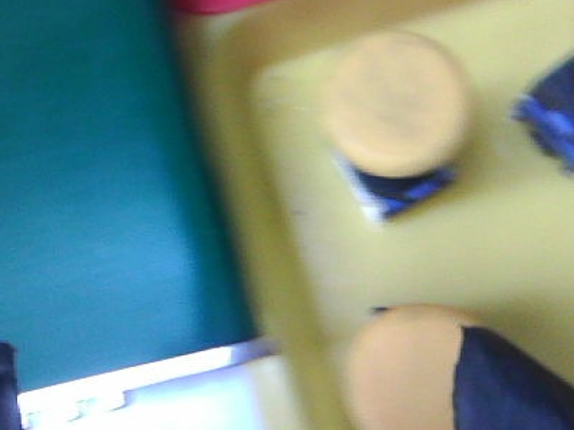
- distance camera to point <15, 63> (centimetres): 19.7
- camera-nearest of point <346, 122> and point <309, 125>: point <346, 122>
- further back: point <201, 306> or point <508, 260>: point <508, 260>
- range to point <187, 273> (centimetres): 18.5
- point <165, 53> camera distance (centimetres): 19.7
